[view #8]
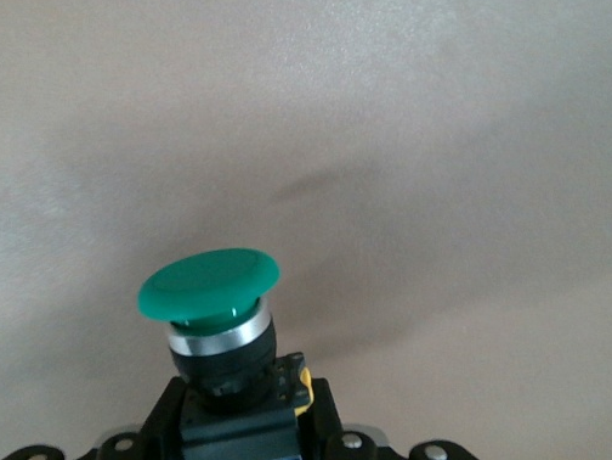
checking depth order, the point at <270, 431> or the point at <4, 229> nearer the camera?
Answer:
The point at <270, 431>.
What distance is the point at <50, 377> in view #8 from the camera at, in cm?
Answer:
About 20.5 cm.
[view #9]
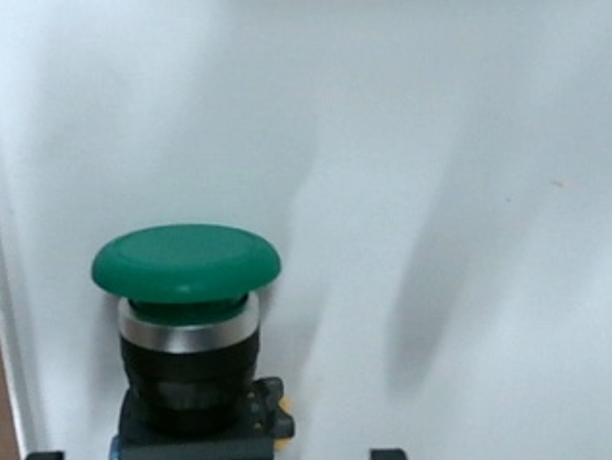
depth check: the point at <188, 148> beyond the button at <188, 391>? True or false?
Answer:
True.
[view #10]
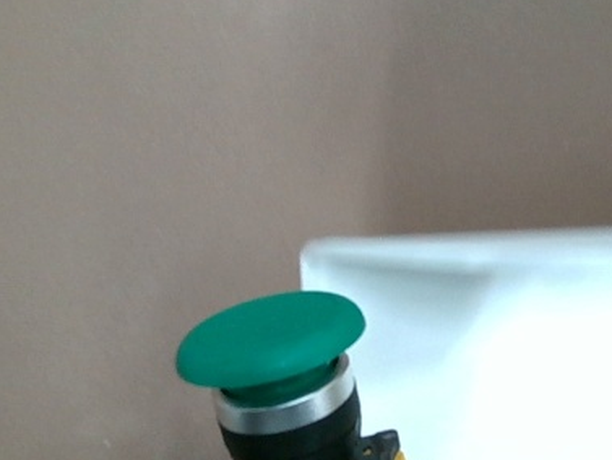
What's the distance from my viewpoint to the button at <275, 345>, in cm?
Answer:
About 12.1 cm.
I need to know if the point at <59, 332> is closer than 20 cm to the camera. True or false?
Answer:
False.
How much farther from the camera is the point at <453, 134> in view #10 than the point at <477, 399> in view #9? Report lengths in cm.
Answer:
3.7 cm.
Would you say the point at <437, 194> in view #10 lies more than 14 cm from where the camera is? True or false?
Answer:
True.
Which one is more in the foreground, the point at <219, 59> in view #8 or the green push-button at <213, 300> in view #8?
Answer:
The green push-button at <213, 300> in view #8.
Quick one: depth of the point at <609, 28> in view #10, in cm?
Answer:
About 27.4 cm.
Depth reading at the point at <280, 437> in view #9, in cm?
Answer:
About 20.4 cm.
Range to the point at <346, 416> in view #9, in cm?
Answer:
About 24.3 cm.
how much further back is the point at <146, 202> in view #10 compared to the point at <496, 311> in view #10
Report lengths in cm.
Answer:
About 3.9 cm.
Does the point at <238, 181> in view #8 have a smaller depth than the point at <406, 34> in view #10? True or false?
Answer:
True.
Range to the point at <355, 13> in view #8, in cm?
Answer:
About 17.0 cm.
